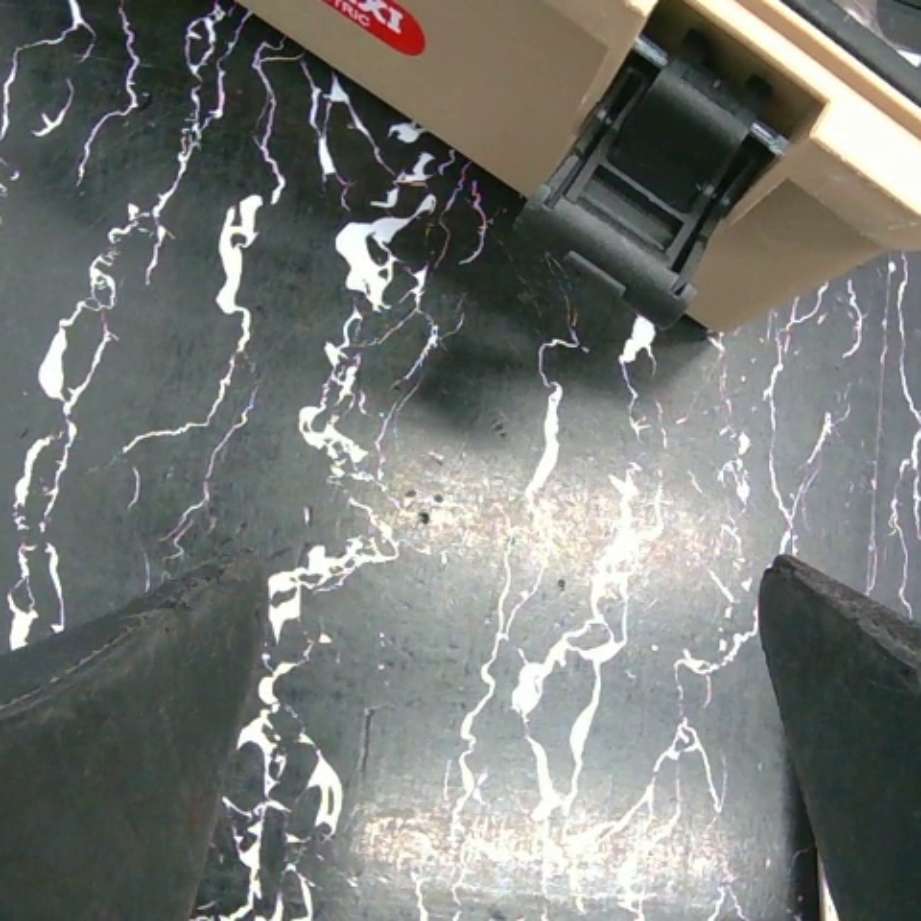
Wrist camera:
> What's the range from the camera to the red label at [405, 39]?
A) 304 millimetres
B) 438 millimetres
A)
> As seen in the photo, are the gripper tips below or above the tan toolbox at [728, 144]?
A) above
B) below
B)
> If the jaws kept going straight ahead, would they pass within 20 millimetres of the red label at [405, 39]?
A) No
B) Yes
A)
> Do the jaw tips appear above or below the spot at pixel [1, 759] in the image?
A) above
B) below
A)
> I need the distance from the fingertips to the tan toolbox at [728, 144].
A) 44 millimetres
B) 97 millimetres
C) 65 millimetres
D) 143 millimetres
D)
